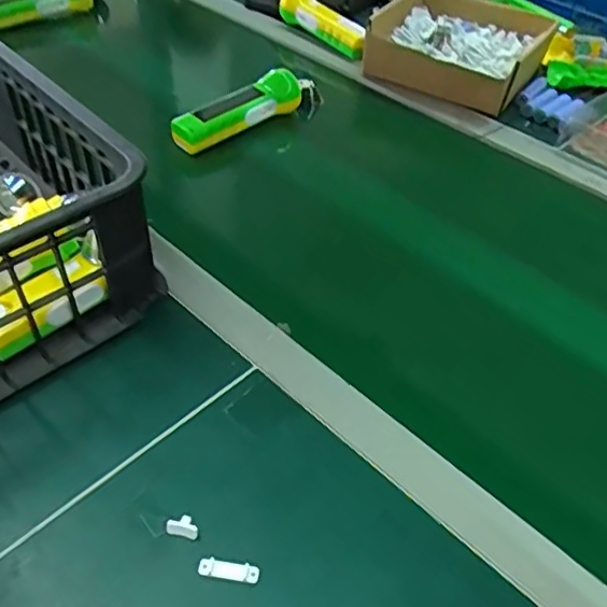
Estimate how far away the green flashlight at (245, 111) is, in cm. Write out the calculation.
Edge pixels: (172, 139), (301, 82)
Real span ≈ 16.6 cm
Apparent span = √((301 - 172)² + (139 - 82)²) = 141 px
Focal length ≈ 640 px
Distance from the camera = focal length · real span / apparent span = 640 · 16.6 / 141 = 75.3 cm
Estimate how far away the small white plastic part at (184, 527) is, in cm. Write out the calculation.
Edge pixels: (165, 529), (198, 529)
Real span ≈ 2.1 cm
Apparent span = 198 - 165 = 33 px
Distance from the camera = focal length · real span / apparent span = 640 · 2.1 / 33 = 40.7 cm
